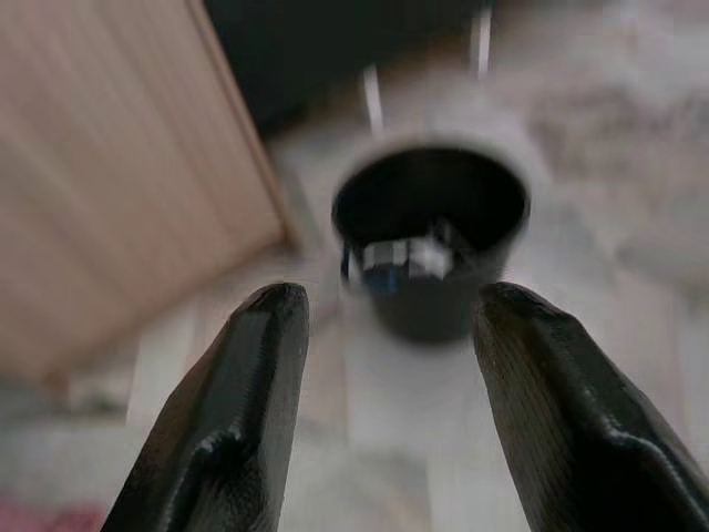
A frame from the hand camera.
> In the actual world, the spot at pixel (358, 433) is how far from the spot at pixel (427, 164) in cm?
50.6 centimetres
> Say which is nearer to the lens: the spot at pixel (311, 232) or the spot at pixel (427, 164).
The spot at pixel (427, 164)
> The spot at pixel (358, 433) — depth in cm?
79.0 centimetres
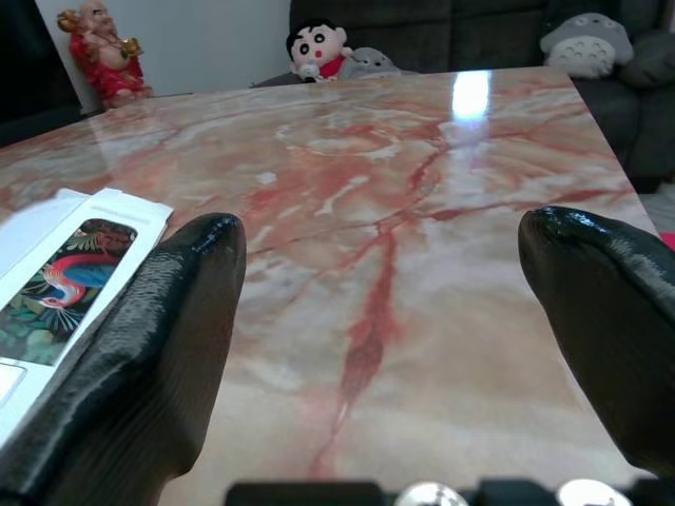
> In the actual world, the spot at pixel (416, 341) is how far from the spot at pixel (57, 215) in cm?
27.6 centimetres
> Say which is nearer to the lens: the spot at pixel (342, 303) or the spot at pixel (57, 215).
The spot at pixel (342, 303)
> The spot at pixel (209, 385) — depth in cm?
7.8 centimetres
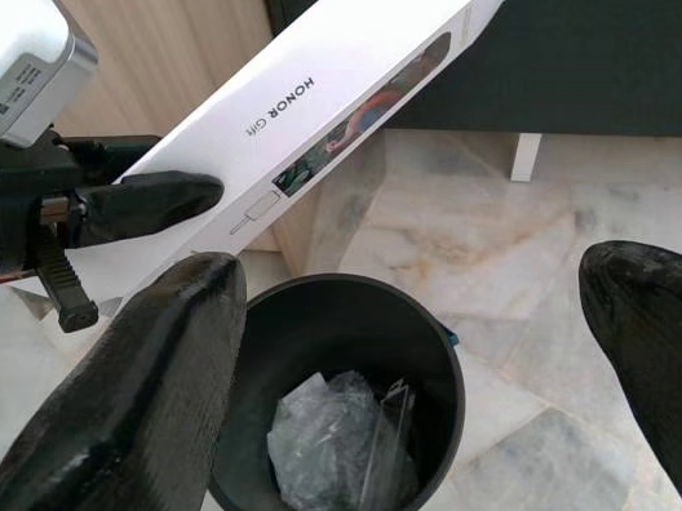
> In the actual world, the spot at pixel (354, 208) is how far from the spot at pixel (7, 472) in cm?
99.4 centimetres
> Say which is nearer to the lens: the spot at pixel (637, 309) or the spot at pixel (302, 471).
The spot at pixel (637, 309)
> The spot at pixel (556, 342) — depth in cm?
84.6 centimetres
